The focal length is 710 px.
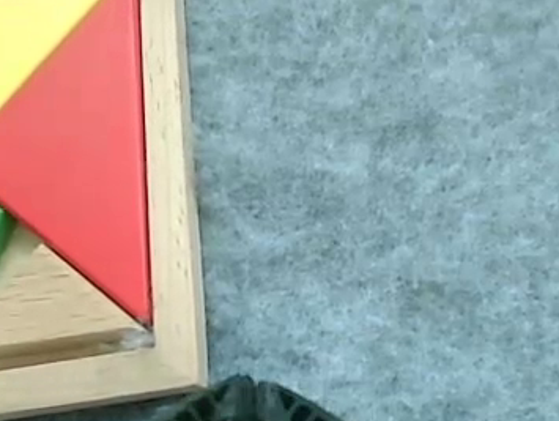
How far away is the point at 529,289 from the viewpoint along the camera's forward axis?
0.143 m

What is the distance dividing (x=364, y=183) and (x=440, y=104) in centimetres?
2.5

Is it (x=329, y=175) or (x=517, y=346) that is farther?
(x=329, y=175)

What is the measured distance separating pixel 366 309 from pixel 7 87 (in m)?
0.104

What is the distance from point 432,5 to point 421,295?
7.2 cm

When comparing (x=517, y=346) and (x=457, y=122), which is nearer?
(x=517, y=346)

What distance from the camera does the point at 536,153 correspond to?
154 mm

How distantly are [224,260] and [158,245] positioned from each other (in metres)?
0.015

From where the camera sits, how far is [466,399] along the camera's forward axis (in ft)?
0.452

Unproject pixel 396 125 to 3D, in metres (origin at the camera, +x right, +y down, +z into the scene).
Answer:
(0.027, -0.019, 0.164)

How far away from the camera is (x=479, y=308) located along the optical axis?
14.4 centimetres

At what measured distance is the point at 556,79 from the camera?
160 millimetres

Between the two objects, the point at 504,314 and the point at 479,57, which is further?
the point at 479,57

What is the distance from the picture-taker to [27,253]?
16.7 cm

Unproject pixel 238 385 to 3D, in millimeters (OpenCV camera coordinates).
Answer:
(-7, 31, 124)

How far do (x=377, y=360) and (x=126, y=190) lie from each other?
0.221 ft

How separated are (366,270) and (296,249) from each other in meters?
0.016

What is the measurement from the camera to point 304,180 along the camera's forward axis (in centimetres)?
16.3

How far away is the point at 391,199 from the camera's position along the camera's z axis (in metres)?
0.157

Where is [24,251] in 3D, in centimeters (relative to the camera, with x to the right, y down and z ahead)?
(-5.9, 1.0, 16.8)

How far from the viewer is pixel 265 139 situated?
0.169m
